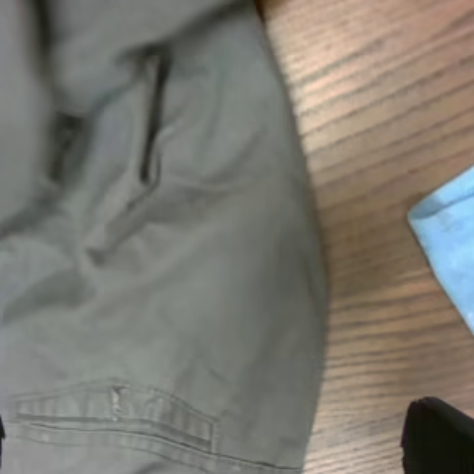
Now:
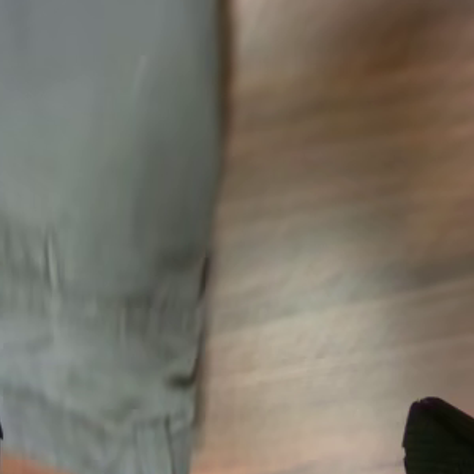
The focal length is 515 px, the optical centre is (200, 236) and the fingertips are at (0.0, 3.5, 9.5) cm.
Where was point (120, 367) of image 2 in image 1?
out of view
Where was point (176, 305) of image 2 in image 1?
[290, 470]
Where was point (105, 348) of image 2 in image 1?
out of view
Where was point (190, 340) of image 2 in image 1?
out of view
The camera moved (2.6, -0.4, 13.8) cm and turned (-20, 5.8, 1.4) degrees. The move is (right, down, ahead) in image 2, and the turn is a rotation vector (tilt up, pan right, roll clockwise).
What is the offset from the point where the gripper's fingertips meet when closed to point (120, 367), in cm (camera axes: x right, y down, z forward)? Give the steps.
Same point in image 1: out of view, so can't triangulate
Depth ≈ 21.2 cm
Right of the camera = (x − centre x) × depth / focal length = (120 − 200) × 21.2 / 515 = -3.3 cm
Down from the camera = (y − centre y) × depth / focal length = (367 − 236) × 21.2 / 515 = 5.4 cm
Offset = (right, down, depth) − fingertips = (-3.3, 5.4, 21.2) − (0.0, 3.5, 9.5) = (-3.3, 1.9, 11.7) cm
Between the fingers? no
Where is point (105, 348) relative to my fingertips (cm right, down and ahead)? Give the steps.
Same point in image 1: out of view, so can't triangulate
Depth ≈ 20.9 cm
Right of the camera = (x − centre x) × depth / focal length = (105 − 200) × 20.9 / 515 = -3.9 cm
Down from the camera = (y − centre y) × depth / focal length = (348 − 236) × 20.9 / 515 = 4.5 cm
Offset = (right, down, depth) − fingertips = (-3.9, 4.5, 20.9) − (0.0, 3.5, 9.5) = (-3.9, 1.0, 11.4) cm
Between the fingers? no
